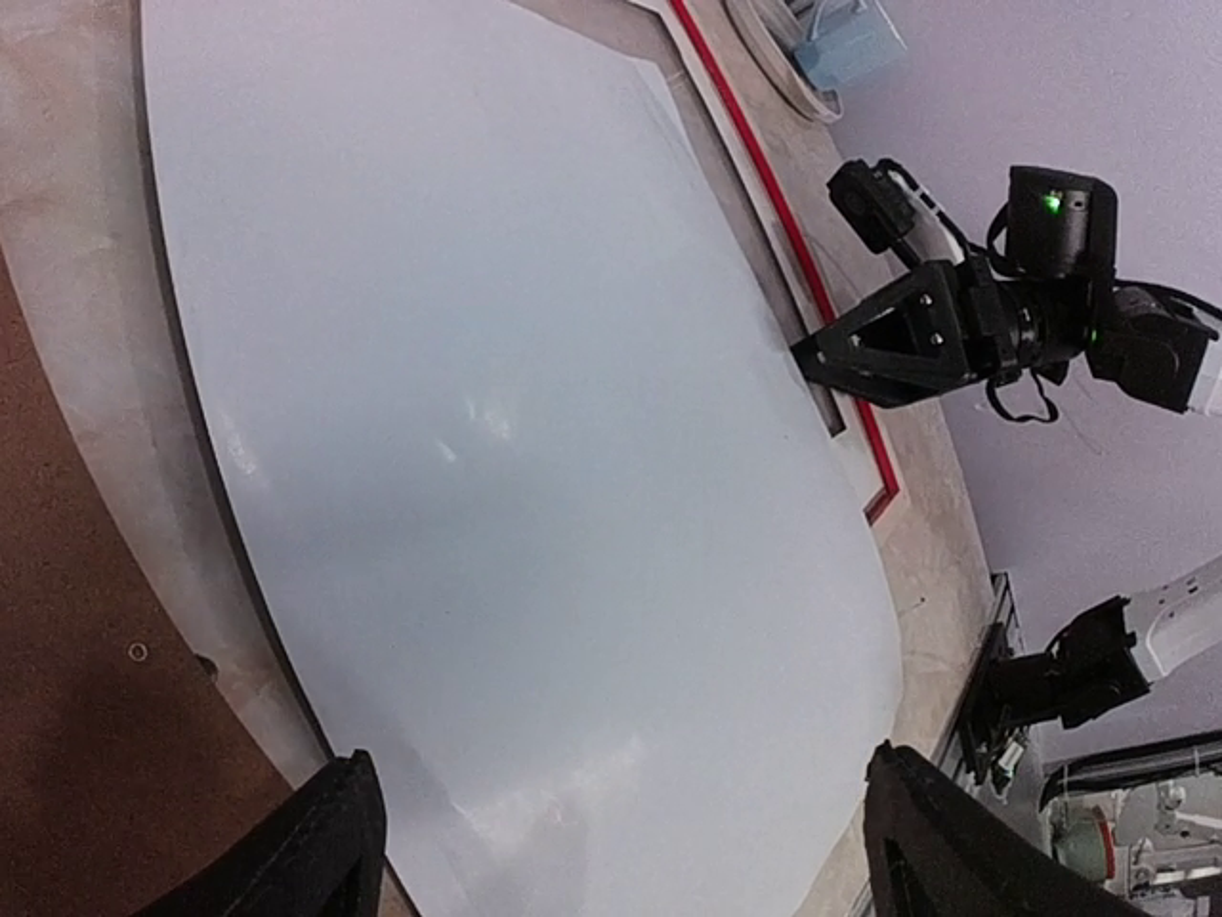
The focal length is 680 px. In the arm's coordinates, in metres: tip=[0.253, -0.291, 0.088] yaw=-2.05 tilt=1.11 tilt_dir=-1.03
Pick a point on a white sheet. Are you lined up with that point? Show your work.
White sheet: at (554, 526)
Going straight down, the gripper lands at: (381, 767)
Offset right in the image ≈ 0.055 m
Offset up in the image ≈ 0.075 m
Image right, in the arm's axes = (cos(yaw), sin(yaw)) = (cos(-2.05), sin(-2.05)) = (-0.461, -0.887)
Image up, in the arm's axes = (-sin(yaw), cos(yaw)) = (0.887, -0.461)
Move = offset right × image right + offset up × image up = 0.055 × (-0.461, -0.887) + 0.075 × (0.887, -0.461) = (0.041, -0.083) m
New position = tip + move = (0.253, -0.291) + (0.041, -0.083) = (0.294, -0.374) m
Length of the move = √(0.041² + (-0.083)²) = 0.093 m
Lined up (within 0.02 m)? 0.093 ≥ 0.02, so no
